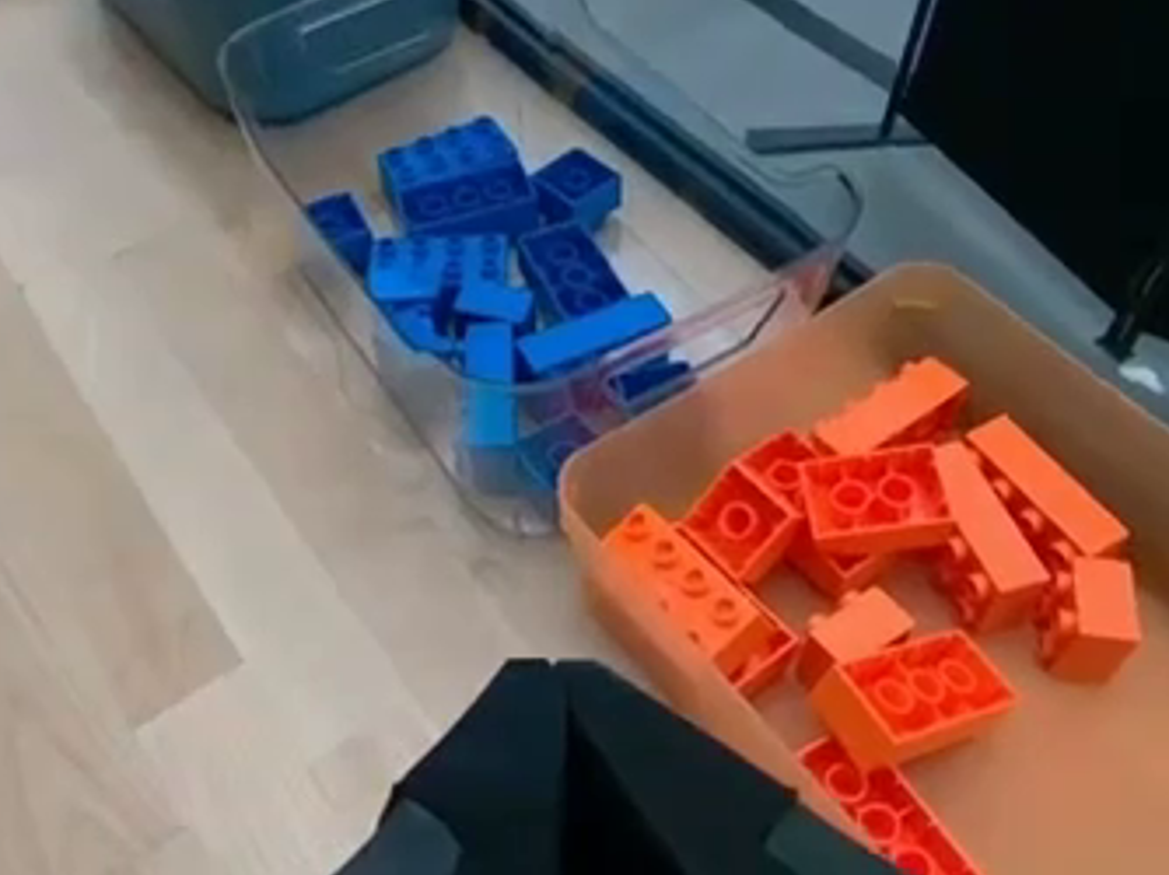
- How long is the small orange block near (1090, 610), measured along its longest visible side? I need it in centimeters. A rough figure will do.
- I'd guess 4 cm.
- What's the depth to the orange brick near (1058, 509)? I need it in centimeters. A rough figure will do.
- 41 cm from the camera.
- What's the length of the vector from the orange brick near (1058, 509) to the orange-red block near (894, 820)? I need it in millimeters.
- They're about 133 mm apart.
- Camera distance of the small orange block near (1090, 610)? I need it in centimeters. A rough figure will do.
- It's 38 cm away.
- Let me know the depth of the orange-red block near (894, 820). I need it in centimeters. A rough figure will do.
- 36 cm.
